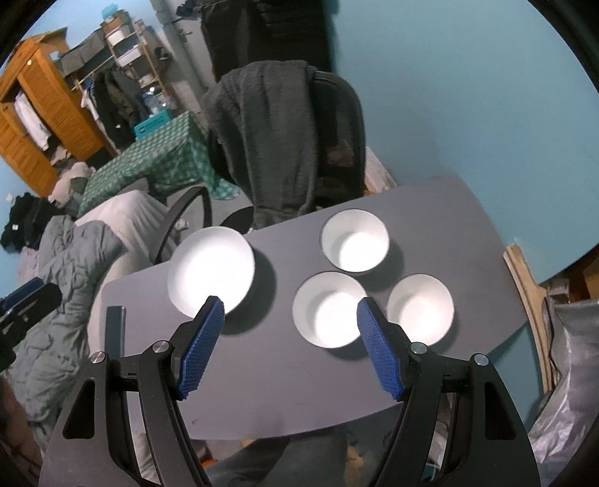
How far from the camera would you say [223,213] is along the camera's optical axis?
4.366 ft

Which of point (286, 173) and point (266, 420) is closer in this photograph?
point (266, 420)

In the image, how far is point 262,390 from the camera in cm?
31.0

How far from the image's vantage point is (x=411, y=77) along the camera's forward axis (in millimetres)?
411

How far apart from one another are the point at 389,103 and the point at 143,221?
116.9 cm

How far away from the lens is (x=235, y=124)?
492mm

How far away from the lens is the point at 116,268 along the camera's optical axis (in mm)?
758

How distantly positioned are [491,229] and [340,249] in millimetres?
328

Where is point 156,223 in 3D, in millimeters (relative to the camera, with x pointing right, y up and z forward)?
(-761, 103, 1076)

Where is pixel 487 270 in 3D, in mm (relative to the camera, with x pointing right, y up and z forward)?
(348, -50, 328)

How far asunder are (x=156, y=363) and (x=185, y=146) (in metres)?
1.491

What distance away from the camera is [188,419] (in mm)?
289

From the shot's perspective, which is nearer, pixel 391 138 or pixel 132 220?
pixel 391 138

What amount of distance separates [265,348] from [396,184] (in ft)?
2.268

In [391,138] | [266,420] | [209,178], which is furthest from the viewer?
[209,178]

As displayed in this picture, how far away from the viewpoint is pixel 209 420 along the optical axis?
11.34 inches

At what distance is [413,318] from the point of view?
0.319 metres

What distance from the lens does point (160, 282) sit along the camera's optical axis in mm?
422

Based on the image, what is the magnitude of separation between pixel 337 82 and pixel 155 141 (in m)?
1.467

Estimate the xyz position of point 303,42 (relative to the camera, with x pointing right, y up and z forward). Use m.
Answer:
(0.022, 0.774, 0.656)

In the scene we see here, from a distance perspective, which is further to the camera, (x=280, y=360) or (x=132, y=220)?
(x=132, y=220)

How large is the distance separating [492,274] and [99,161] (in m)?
2.728

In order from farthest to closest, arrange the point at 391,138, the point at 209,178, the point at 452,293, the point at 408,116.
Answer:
the point at 209,178, the point at 391,138, the point at 408,116, the point at 452,293
